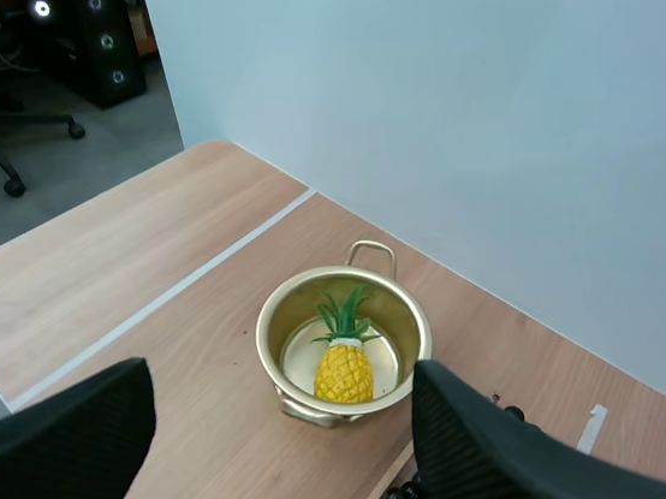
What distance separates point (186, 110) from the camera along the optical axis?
0.808 m

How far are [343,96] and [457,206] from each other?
18.6cm

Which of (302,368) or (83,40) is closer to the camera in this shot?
(302,368)

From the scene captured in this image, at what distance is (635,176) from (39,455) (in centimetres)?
44.3

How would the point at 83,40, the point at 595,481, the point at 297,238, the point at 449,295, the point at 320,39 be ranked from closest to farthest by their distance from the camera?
the point at 595,481 → the point at 320,39 → the point at 449,295 → the point at 297,238 → the point at 83,40

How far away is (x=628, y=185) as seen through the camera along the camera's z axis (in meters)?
0.395

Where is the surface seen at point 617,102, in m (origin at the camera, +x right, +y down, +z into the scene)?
(0.224, -0.116, 0.365)

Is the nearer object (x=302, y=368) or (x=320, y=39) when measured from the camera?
(x=302, y=368)

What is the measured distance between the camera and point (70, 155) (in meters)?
1.850

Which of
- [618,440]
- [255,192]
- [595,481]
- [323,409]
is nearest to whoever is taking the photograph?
[595,481]

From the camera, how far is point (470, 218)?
532mm

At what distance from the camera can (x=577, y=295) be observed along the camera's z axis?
493 millimetres

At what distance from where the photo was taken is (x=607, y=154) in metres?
0.392

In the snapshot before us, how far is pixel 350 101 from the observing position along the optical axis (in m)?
0.550

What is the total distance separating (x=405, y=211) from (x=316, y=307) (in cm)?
18.0

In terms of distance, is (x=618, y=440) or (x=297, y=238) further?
(x=297, y=238)

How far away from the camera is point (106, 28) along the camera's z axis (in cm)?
190.2

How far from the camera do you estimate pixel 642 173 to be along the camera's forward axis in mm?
383

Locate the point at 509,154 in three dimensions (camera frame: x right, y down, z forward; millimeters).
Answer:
(171, -93, 454)

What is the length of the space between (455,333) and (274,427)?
0.741 feet

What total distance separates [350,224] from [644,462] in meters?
0.421

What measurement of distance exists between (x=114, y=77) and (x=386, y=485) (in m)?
2.148

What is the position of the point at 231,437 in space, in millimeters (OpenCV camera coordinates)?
(-96, 178, 441)
